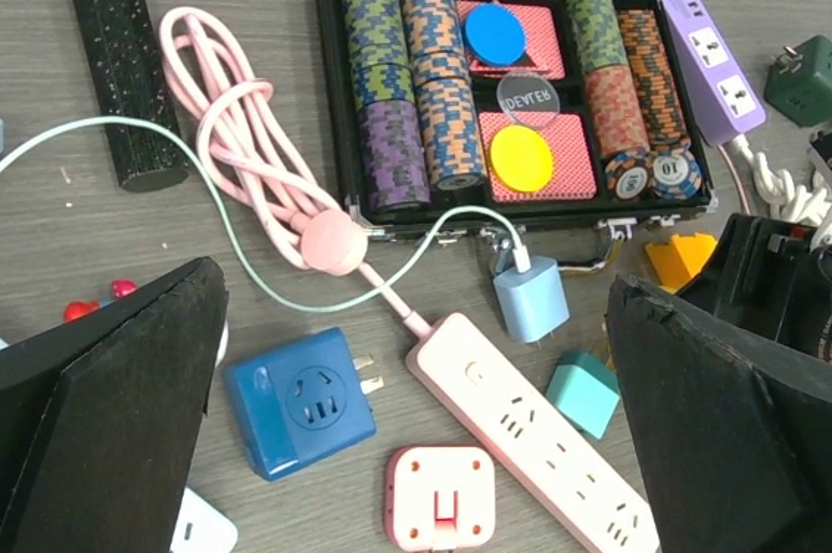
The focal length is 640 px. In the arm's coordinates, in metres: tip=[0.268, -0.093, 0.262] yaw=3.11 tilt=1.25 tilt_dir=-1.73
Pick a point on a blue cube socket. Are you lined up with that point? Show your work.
Blue cube socket: pixel (298, 397)
Spot straight below the gripper: (278, 364)
Offset right in the picture ≈ 0.011 m
Offset up in the picture ≈ -0.016 m
Picture right, in the arm's axes = (cos(yaw), sin(yaw)) = (cos(3.11), sin(3.11)) = (-1.000, 0.032)
Picture up, in the arm's axes = (-sin(yaw), cos(yaw)) = (-0.032, -1.000)
Move = offset right * picture right + offset up * picture up = 0.011 * (-1.000, 0.032) + (-0.016) * (-0.032, -1.000) = (-0.010, 0.016) m
New position = tip + move = (0.268, -0.093) + (-0.010, 0.016) = (0.258, -0.077) m
Distance to move = sqrt((-0.010)^2 + 0.016^2) = 0.019 m
Lined up (within 0.02 m)? 0.019 < 0.02, so yes
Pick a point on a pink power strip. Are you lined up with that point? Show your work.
Pink power strip: pixel (463, 368)
Spot straight below the gripper: (278, 364)
Offset right in the picture ≈ 0.116 m
Offset up in the picture ≈ 0.006 m
Picture right, in the arm's axes = (cos(yaw), sin(yaw)) = (cos(3.11), sin(3.11)) = (-1.000, 0.032)
Picture up, in the arm's axes = (-sin(yaw), cos(yaw)) = (-0.032, -1.000)
Move = offset right * picture right + offset up * picture up = 0.116 * (-1.000, 0.032) + 0.006 * (-0.032, -1.000) = (-0.116, -0.002) m
New position = tip + move = (0.268, -0.093) + (-0.116, -0.002) = (0.152, -0.095) m
Distance to move = sqrt((-0.116)^2 + (-0.002)^2) = 0.116 m
Lined up (within 0.02 m)? 0.116 >= 0.02, so no
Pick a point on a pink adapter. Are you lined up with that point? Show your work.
Pink adapter: pixel (441, 475)
Spot straight below the gripper: (278, 364)
Offset right in the picture ≈ 0.108 m
Offset up in the picture ≈ -0.056 m
Picture right, in the arm's axes = (cos(yaw), sin(yaw)) = (cos(3.11), sin(3.11)) = (-1.000, 0.032)
Picture up, in the arm's axes = (-sin(yaw), cos(yaw)) = (-0.032, -1.000)
Move = offset right * picture right + offset up * picture up = 0.108 * (-1.000, 0.032) + (-0.056) * (-0.032, -1.000) = (-0.106, 0.059) m
New position = tip + move = (0.268, -0.093) + (-0.106, 0.059) = (0.162, -0.034) m
Distance to move = sqrt((-0.106)^2 + 0.059^2) = 0.121 m
Lined up (within 0.02 m)? 0.121 >= 0.02, so no
